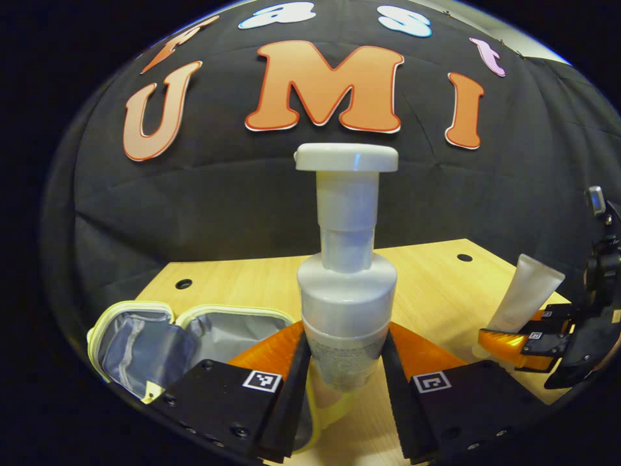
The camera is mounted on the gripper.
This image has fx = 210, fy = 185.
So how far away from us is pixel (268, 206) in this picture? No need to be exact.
~0.53 meters.
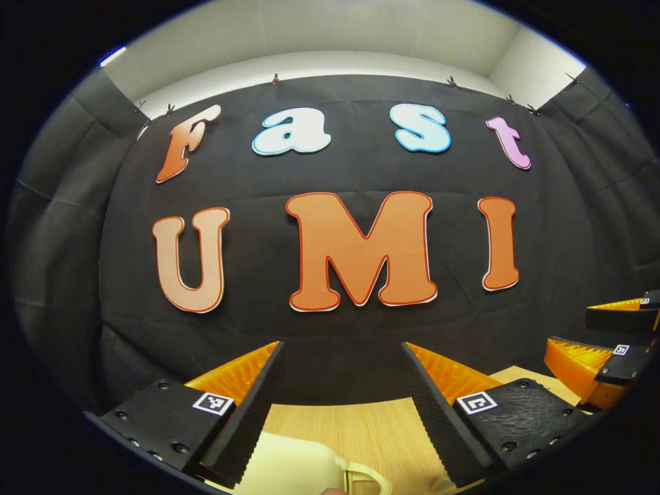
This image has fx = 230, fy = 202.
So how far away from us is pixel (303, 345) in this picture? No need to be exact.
~0.54 meters.
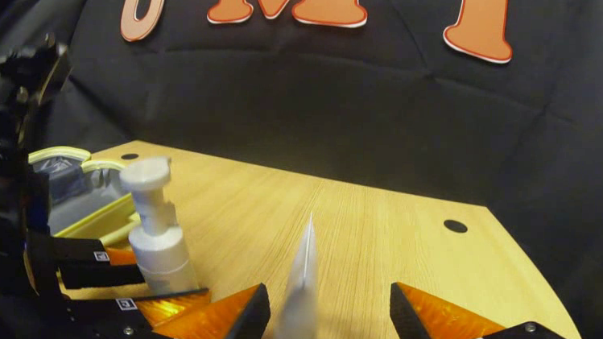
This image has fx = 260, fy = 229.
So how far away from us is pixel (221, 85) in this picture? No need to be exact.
~0.55 meters.
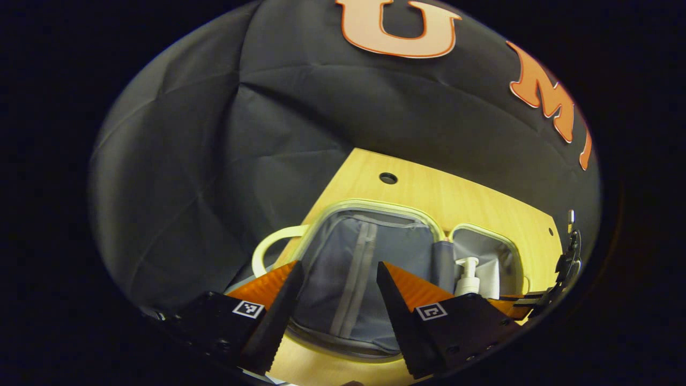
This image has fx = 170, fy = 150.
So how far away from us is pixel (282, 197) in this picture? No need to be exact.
~0.56 meters.
